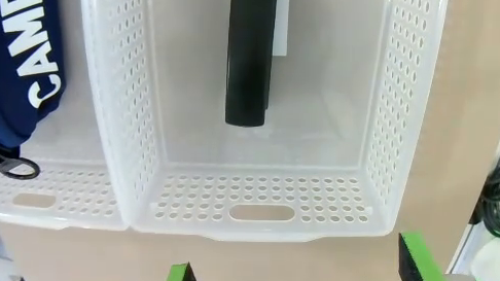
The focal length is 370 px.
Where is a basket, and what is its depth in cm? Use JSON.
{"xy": [415, 61], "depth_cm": 23.7}
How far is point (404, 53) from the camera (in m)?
0.252
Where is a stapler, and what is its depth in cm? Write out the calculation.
Pixel: (252, 40)
Edge pixels: (228, 40), (271, 43)
Apparent size = √((271 - 228)² + (43 - 40)²) = 43 px
Real size ≈ 2.8 cm
Distance from the camera = focal length · real size / apparent size = 370 · 2.8 / 43 = 24.1 cm
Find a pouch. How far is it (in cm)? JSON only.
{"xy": [7, 22], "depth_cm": 20.2}
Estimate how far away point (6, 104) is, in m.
0.215
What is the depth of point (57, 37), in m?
0.249
